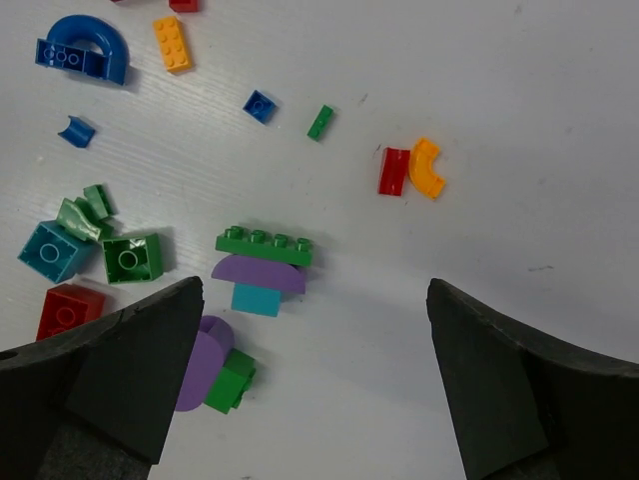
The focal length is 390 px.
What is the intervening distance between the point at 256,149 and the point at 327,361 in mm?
167

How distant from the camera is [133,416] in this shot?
9.8 centimetres

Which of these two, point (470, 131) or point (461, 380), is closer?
point (461, 380)

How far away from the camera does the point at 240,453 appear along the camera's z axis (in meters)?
0.314

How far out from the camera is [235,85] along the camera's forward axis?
271mm

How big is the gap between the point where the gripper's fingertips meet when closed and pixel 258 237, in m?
0.122

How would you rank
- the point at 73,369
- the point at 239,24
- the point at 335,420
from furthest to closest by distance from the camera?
the point at 335,420 > the point at 239,24 > the point at 73,369

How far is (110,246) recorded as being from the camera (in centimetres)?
26.7

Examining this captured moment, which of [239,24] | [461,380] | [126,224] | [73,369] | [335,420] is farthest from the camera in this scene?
[335,420]

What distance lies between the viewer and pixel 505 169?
0.919ft

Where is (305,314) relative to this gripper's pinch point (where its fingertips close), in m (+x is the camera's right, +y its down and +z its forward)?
(-0.012, 0.039, 0.147)

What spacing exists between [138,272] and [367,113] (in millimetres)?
194

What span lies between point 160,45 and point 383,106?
0.520ft

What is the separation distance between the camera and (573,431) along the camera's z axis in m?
0.061

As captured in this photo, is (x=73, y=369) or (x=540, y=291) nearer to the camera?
(x=73, y=369)

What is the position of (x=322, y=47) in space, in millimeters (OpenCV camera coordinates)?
(-3, -130, 267)

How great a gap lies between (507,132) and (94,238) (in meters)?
0.300

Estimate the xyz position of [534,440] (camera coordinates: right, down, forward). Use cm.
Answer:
(3.8, 3.7, 7.1)

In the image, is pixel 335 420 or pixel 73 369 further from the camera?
pixel 335 420

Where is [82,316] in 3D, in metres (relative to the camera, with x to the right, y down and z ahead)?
(-0.173, 0.055, 0.274)

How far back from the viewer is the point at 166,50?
260mm

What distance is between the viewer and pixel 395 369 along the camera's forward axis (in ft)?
0.995

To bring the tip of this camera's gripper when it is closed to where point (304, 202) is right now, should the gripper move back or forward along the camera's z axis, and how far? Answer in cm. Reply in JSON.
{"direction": "forward", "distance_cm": 13.4}

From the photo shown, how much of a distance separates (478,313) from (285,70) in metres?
0.225

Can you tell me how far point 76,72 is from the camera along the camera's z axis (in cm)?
25.2

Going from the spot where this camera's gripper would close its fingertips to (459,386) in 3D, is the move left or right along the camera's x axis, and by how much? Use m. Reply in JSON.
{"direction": "right", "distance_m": 0.043}

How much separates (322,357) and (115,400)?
0.732ft
